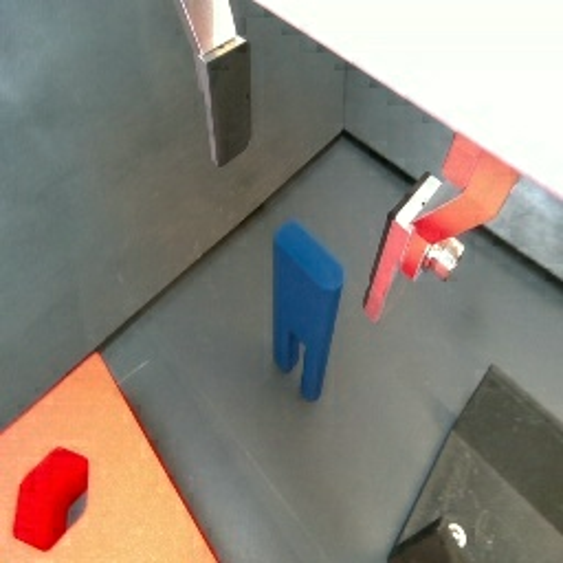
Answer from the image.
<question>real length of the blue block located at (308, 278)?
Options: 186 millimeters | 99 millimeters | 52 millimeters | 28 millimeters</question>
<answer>99 millimeters</answer>
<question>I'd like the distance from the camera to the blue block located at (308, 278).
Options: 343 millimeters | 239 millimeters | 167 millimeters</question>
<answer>167 millimeters</answer>
